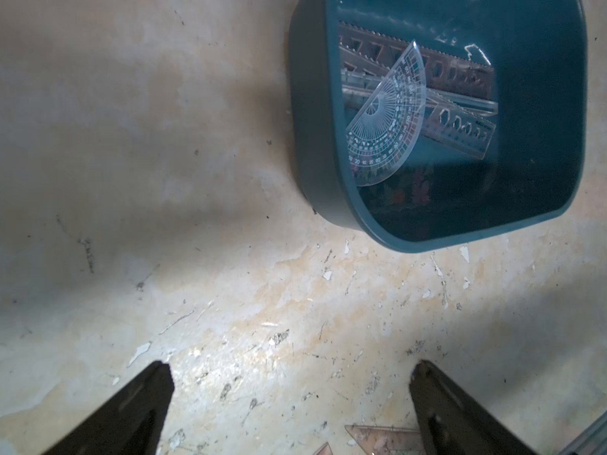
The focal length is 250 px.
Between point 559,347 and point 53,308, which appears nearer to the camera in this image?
point 53,308

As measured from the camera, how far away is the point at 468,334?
0.271 metres

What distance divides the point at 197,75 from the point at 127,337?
0.139 metres

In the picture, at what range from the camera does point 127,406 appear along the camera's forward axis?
0.202ft

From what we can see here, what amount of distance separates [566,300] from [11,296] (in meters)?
0.582

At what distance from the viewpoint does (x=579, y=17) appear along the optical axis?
7.67 inches

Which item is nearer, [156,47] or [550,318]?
[156,47]

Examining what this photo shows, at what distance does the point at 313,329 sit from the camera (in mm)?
184

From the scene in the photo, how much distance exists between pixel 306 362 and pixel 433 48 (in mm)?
254

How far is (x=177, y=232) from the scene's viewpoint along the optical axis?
0.141 meters

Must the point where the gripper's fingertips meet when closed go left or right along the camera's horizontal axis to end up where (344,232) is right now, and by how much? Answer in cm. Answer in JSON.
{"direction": "right", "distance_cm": 3.3}

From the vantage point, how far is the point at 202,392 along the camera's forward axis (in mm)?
151

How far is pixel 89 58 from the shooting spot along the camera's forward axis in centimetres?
11.9

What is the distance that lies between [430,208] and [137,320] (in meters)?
0.226

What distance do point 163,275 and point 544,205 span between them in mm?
282

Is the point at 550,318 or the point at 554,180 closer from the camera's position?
the point at 554,180

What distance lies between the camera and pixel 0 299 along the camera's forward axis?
109mm

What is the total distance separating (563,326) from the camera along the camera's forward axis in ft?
1.239

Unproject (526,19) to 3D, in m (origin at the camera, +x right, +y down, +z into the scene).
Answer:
(0.177, -0.155, 0.207)

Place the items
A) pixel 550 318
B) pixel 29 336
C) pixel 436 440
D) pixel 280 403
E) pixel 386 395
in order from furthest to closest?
pixel 550 318 > pixel 386 395 > pixel 280 403 > pixel 29 336 > pixel 436 440

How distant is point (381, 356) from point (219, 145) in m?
0.197

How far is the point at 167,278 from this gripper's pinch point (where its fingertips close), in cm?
8.9

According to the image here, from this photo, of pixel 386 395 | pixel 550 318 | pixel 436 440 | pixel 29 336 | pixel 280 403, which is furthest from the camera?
pixel 550 318

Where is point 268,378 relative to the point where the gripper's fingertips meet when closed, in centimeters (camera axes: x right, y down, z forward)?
(-2.1, 4.4, 7.5)

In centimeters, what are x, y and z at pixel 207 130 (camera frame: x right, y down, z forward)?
(-5.6, -5.2, 14.5)

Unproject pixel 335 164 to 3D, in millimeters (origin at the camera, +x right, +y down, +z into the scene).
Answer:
(14, -26, 111)

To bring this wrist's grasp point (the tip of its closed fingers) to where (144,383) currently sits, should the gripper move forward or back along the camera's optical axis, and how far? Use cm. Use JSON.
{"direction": "back", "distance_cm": 2.7}
